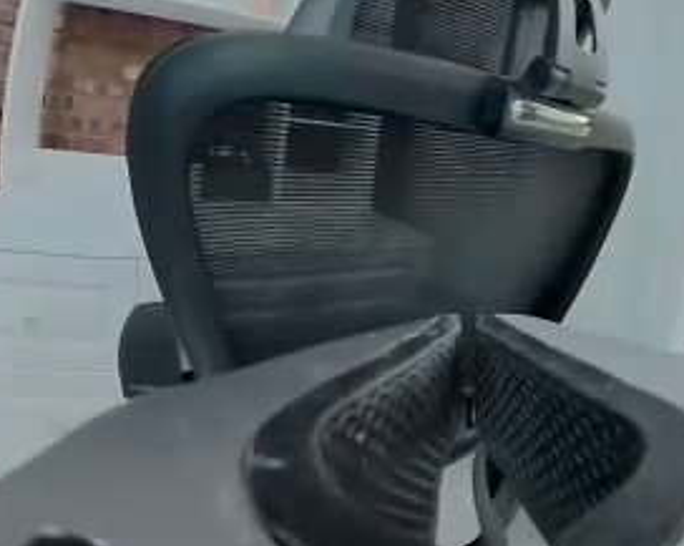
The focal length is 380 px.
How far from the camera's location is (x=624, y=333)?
2.471 feet

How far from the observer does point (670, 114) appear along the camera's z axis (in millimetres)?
556

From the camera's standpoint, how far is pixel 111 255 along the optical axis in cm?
66.6

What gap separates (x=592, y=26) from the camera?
194mm

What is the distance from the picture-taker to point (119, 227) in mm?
832

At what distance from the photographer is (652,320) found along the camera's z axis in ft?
2.260

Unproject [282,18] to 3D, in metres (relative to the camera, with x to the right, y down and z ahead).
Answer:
(-0.201, -0.666, 0.909)

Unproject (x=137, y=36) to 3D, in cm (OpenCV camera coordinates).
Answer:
(-68.6, -66.0, 102.9)

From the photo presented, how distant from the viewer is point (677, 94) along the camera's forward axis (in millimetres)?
527

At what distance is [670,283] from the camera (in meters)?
0.643

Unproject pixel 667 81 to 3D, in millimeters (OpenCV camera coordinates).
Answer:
(685, -364, 540)

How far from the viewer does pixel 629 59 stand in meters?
0.604
